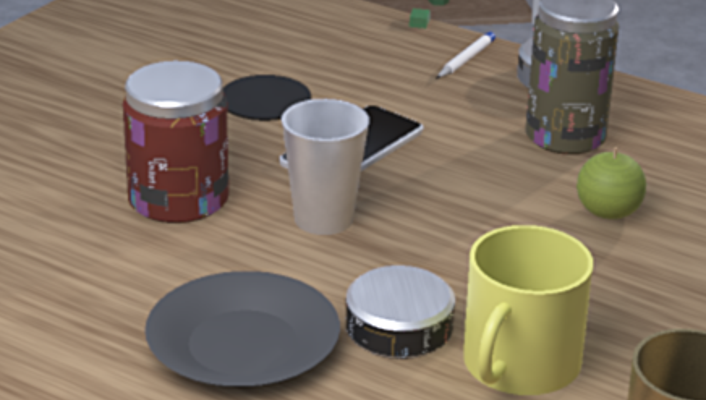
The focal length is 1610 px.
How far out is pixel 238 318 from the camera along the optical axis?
50.31 inches

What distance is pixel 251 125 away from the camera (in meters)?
1.55

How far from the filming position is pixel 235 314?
4.205 feet

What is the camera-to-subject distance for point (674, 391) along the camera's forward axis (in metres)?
1.14

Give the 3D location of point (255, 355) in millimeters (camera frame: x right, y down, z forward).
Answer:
(-75, 119, 1237)

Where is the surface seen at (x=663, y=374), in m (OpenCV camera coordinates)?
(0.218, 0.123, 1.128)

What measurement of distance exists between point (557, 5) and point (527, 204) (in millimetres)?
188

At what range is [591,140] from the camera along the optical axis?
4.949 ft

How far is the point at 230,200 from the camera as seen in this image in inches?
56.57

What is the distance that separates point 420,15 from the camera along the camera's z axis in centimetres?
174.8

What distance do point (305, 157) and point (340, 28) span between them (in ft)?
1.40

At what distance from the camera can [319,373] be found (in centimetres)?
122.6
